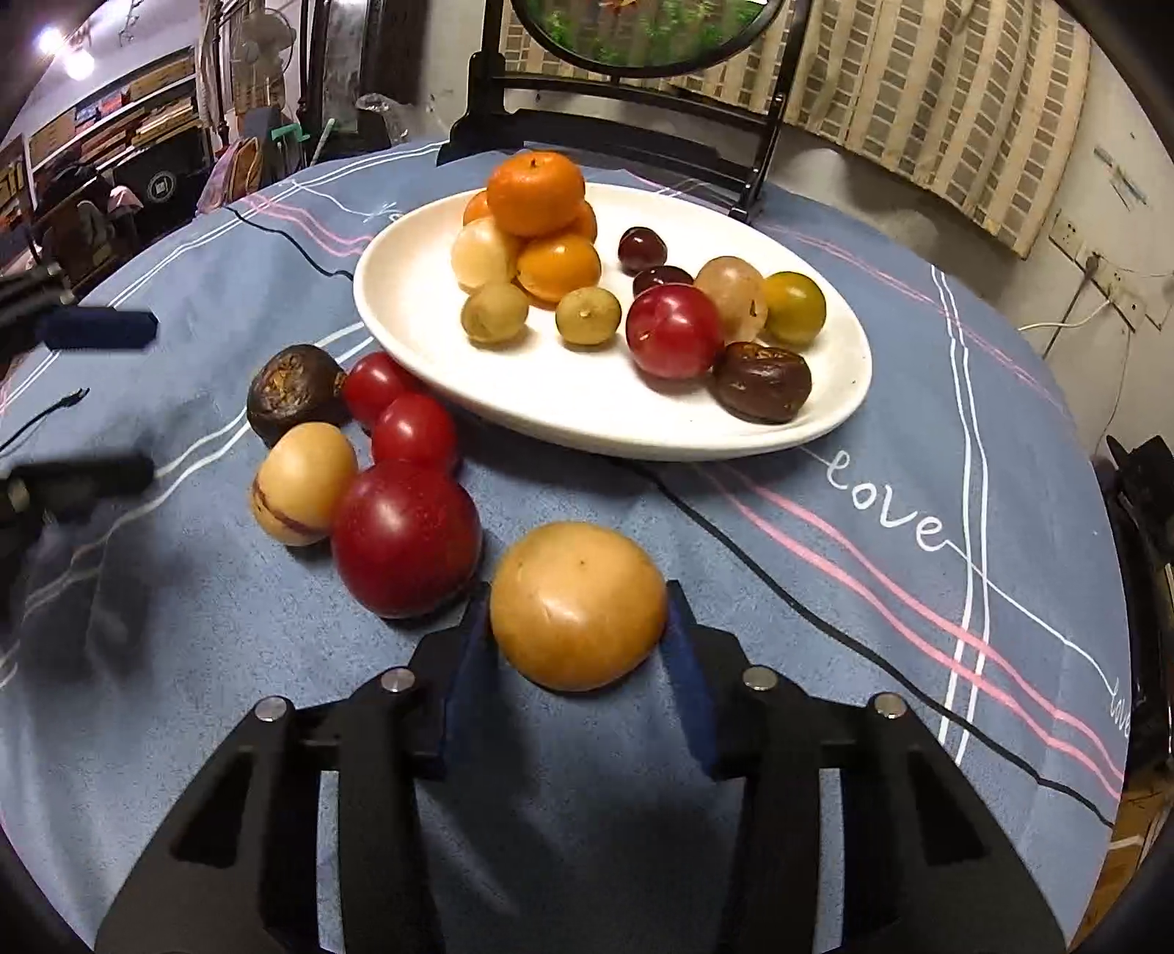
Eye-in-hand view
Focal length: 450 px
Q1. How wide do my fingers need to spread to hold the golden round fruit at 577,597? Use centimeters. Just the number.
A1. 4.3

